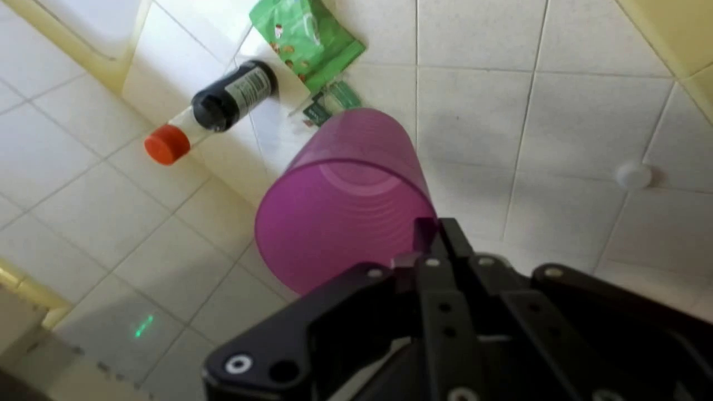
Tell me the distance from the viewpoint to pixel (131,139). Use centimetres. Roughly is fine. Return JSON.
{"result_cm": 56}
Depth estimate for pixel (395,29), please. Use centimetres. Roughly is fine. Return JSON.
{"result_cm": 39}
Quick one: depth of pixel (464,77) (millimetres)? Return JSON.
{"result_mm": 395}
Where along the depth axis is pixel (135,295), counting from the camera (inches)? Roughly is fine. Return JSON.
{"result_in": 19}
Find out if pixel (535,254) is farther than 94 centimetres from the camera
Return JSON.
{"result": false}
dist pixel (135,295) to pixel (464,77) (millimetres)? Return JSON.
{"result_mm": 442}
